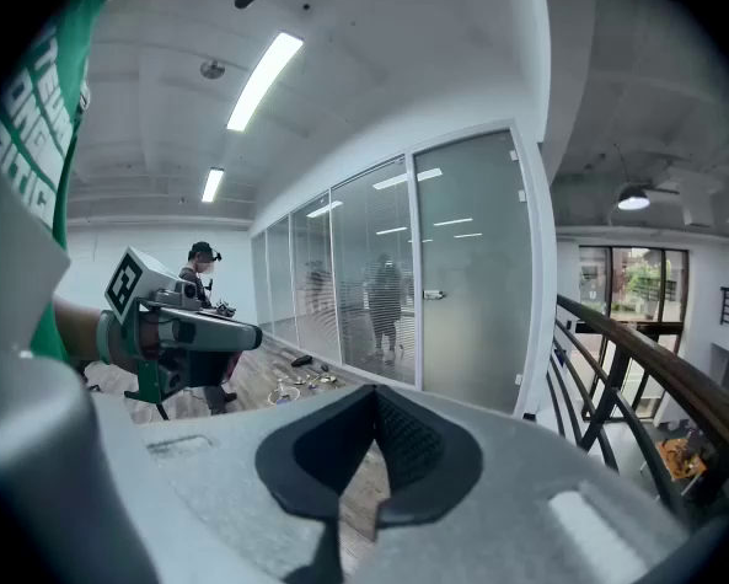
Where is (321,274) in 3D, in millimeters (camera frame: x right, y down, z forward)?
(-565, -225, 2416)

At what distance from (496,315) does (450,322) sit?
14.36 inches

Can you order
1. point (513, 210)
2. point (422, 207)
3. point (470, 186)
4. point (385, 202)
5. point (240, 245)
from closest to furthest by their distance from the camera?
point (513, 210) → point (470, 186) → point (422, 207) → point (385, 202) → point (240, 245)

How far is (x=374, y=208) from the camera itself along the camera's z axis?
1.767 metres

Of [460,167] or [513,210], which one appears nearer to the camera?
[513,210]

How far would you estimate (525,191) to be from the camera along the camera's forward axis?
921 millimetres

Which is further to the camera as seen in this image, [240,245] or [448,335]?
[240,245]

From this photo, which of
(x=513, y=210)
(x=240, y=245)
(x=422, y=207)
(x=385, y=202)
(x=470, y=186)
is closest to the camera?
(x=513, y=210)

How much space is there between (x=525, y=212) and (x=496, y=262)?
419 millimetres

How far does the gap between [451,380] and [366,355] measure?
954 millimetres

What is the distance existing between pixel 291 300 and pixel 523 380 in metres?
3.144

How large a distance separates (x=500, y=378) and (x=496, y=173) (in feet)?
5.133

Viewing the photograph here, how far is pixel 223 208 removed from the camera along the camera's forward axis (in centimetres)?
360.2

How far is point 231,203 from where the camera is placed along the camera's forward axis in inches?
146.89

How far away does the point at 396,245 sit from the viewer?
5.430 feet

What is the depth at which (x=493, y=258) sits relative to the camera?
115.6cm

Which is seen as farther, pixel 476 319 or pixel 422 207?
pixel 422 207

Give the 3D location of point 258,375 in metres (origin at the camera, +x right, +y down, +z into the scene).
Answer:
(-1.401, 1.089, 2.175)

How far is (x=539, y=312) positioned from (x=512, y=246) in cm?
49.6

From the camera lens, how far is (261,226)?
3.714 meters

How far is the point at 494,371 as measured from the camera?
1.199 metres

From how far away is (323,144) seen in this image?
2.176 metres

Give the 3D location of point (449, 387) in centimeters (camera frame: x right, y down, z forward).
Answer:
(75.0, 86.4, 146.0)
